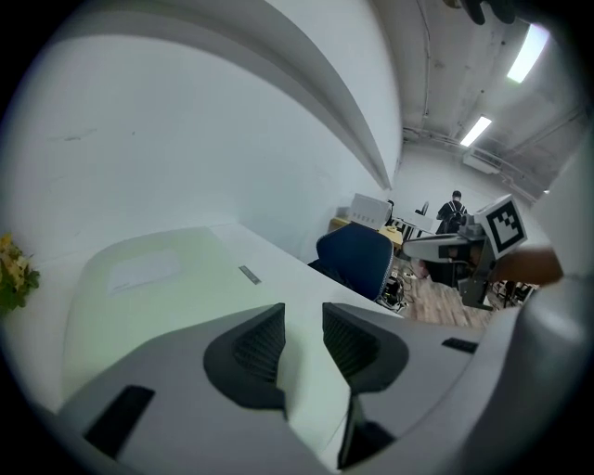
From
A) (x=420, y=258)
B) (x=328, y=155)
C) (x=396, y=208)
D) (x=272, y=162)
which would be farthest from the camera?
(x=396, y=208)

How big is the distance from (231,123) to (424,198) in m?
4.772

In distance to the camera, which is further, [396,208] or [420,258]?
[396,208]

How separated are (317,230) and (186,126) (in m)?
0.983

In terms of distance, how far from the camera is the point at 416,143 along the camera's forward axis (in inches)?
116.41

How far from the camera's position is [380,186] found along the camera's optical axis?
2.581 metres

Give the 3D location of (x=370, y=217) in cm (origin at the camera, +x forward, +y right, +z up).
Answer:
(105.9, 58.2, 16.2)

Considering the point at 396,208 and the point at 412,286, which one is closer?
the point at 412,286

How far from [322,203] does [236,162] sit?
68.8 centimetres

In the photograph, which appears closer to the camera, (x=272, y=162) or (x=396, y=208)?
(x=272, y=162)

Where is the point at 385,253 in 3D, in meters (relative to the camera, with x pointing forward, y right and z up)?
(0.561, 0.383, -0.073)

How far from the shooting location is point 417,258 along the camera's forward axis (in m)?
0.190

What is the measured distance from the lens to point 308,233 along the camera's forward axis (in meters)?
1.000

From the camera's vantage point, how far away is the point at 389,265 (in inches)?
20.46

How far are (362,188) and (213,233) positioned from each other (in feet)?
5.746

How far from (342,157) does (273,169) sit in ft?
2.304

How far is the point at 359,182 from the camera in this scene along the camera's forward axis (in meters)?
1.464

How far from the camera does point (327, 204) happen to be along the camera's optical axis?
1.056 meters

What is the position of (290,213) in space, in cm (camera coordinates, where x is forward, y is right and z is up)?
(76.1, -4.4, 13.0)

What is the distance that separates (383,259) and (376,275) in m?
0.078

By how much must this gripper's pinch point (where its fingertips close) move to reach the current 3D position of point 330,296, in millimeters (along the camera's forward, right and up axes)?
(160, 57, -68)

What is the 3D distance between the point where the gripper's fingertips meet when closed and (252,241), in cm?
33.7

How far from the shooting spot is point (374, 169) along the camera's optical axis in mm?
1801

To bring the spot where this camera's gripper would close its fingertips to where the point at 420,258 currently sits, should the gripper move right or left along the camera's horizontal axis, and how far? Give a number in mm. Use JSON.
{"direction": "right", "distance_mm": 189}

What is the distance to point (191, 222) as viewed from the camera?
383 mm

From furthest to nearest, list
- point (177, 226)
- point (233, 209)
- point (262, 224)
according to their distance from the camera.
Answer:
1. point (262, 224)
2. point (233, 209)
3. point (177, 226)

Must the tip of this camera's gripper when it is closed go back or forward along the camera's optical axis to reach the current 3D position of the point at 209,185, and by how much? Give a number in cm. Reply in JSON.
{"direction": "forward", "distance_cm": 27.5}
